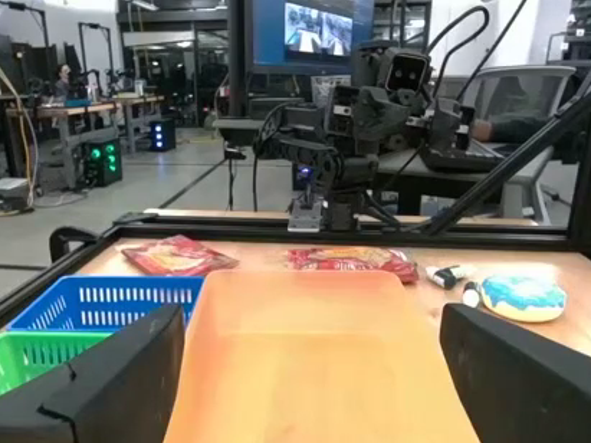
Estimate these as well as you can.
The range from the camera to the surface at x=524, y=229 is 77.7 cm.
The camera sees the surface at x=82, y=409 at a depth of 5.9 cm.
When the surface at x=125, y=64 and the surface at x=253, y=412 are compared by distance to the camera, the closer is the surface at x=253, y=412.
